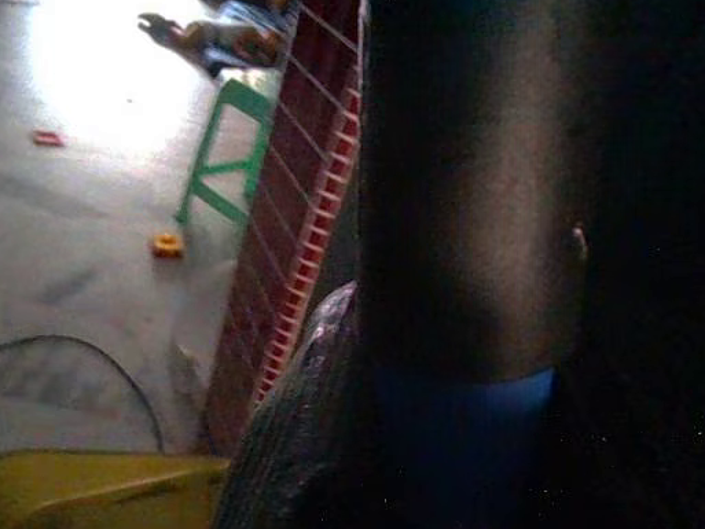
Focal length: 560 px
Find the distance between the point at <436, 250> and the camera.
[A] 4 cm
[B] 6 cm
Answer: [B]
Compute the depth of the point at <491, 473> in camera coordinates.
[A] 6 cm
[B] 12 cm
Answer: [A]
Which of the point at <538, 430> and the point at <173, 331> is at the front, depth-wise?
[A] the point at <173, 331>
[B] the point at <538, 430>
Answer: [B]
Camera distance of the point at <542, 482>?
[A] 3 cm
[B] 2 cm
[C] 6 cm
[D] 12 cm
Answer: [C]
